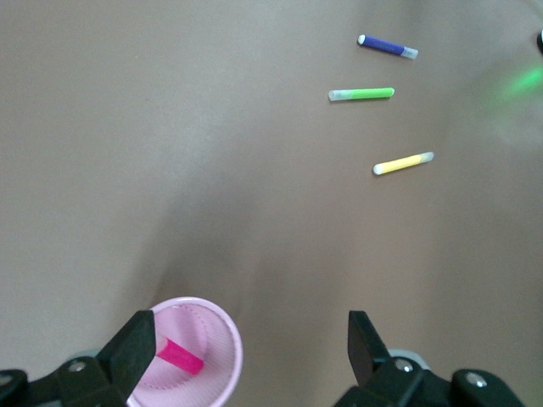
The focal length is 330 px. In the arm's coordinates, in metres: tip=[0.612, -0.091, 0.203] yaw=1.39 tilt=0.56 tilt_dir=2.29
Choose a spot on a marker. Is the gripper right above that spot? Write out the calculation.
Marker: at (180, 357)
Going straight down, the gripper lands at: (194, 328)
Offset right in the image ~ -0.018 m
Offset up in the image ~ -0.022 m
Image right, in the arm's axes = (cos(yaw), sin(yaw)) = (cos(1.39), sin(1.39)) = (0.180, 0.984)
Image up, in the arm's axes = (-sin(yaw), cos(yaw)) = (-0.984, 0.180)
Move = offset right * image right + offset up * image up = -0.018 * (0.180, 0.984) + (-0.022) * (-0.984, 0.180) = (0.018, -0.022) m
Goal = tip + move = (0.612, -0.091) + (0.018, -0.022) = (0.630, -0.113) m
Distance to move = sqrt(0.018**2 + (-0.022)**2) = 0.028 m
Lined up (within 0.02 m)? 0.028 >= 0.02, so no
